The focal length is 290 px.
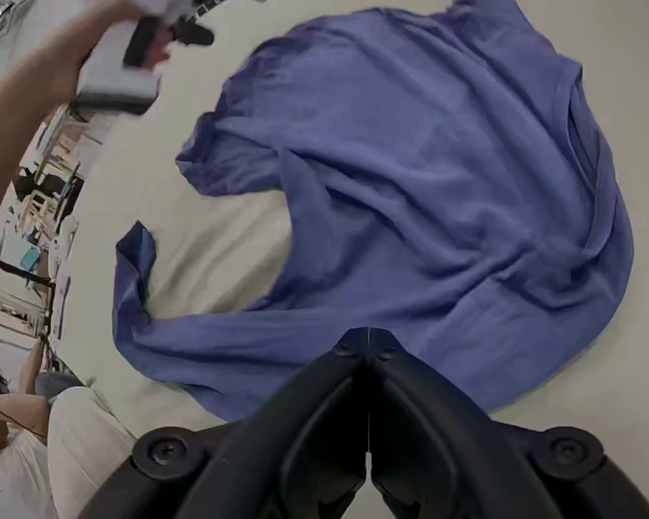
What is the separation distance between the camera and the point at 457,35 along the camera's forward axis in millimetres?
216

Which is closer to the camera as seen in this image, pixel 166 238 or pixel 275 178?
pixel 275 178

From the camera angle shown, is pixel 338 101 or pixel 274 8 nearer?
pixel 338 101

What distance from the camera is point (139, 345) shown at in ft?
0.99

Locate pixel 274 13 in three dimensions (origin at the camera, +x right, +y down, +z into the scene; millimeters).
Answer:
(-132, -521, 472)

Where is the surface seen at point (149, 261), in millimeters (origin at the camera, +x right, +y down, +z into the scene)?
(-224, 10, 335)

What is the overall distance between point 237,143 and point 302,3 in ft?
1.25

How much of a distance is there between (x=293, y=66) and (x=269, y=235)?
243 mm

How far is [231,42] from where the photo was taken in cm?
51.2

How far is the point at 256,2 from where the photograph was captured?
59.3 cm

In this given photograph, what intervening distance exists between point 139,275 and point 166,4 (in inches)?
13.19

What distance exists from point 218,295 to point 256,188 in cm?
11.0

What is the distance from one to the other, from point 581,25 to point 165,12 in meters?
0.48

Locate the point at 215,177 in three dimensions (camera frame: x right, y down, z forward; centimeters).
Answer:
(-13.0, -9.1, 31.8)

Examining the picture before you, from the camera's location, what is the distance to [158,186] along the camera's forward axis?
39.9cm

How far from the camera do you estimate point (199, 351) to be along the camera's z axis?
0.825 feet

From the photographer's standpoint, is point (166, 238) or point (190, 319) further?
point (166, 238)

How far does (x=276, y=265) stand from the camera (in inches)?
9.55

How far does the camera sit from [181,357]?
268 millimetres

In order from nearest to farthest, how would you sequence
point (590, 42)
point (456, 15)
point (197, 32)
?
point (590, 42), point (456, 15), point (197, 32)

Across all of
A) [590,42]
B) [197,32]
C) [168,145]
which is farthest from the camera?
[168,145]

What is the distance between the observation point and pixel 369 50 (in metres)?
0.26

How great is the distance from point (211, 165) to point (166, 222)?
96 millimetres
